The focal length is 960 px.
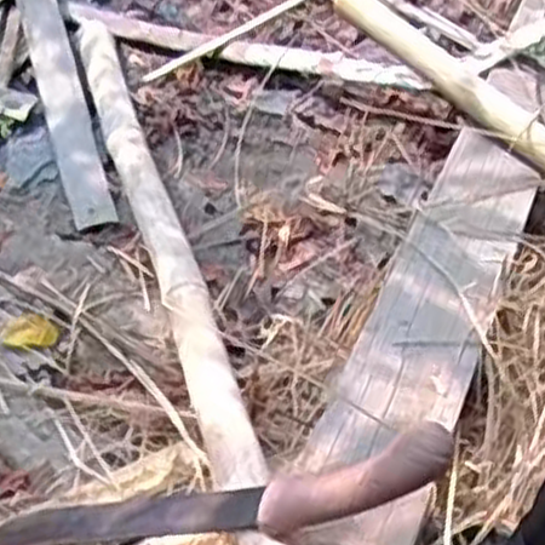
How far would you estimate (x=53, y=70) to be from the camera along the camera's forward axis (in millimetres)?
1202

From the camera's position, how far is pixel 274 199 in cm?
107.4

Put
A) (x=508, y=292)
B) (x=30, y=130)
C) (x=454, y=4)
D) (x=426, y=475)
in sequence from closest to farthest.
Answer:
(x=426, y=475) → (x=508, y=292) → (x=30, y=130) → (x=454, y=4)

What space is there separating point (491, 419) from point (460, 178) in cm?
26.4

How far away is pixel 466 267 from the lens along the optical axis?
2.777ft

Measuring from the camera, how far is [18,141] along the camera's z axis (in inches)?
45.03

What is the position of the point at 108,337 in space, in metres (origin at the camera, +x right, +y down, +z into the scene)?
(-0.156, 0.064, 0.945)

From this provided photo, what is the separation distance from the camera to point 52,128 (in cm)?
115.2

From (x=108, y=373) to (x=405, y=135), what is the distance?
1.440 ft

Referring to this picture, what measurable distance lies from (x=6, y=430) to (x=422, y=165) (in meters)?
0.52

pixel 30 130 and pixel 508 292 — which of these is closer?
pixel 508 292

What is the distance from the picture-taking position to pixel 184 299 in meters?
0.83

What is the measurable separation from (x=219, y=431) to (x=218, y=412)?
0.059 ft

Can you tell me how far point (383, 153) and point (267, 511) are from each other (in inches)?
23.05

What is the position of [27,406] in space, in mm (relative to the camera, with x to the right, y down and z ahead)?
(-218, 121, 884)

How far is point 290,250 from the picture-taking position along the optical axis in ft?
3.37

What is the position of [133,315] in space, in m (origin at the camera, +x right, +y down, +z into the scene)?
(-0.136, 0.044, 0.976)

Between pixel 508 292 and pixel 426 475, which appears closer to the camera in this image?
pixel 426 475

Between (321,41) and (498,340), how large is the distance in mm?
620

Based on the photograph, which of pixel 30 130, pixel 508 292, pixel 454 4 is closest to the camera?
pixel 508 292

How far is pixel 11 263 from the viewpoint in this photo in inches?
40.78

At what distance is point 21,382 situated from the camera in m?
0.91
